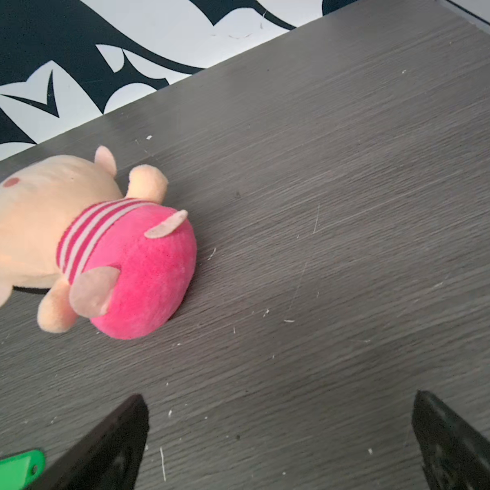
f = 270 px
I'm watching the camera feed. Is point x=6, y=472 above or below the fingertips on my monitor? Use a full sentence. In the image, point x=6, y=472 is below the fingertips.
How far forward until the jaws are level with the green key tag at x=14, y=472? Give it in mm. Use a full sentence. In the gripper's forward direction, the gap from the tips to the green key tag at x=14, y=472 measures 41 millimeters.
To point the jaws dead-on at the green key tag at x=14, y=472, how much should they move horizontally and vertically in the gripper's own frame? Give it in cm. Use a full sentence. Aligning the claw with the green key tag at x=14, y=472 in gripper coordinates takes 17.9 centimeters to the left and 12.2 centimeters down.
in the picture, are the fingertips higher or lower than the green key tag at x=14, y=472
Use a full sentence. The fingertips are higher in the picture.
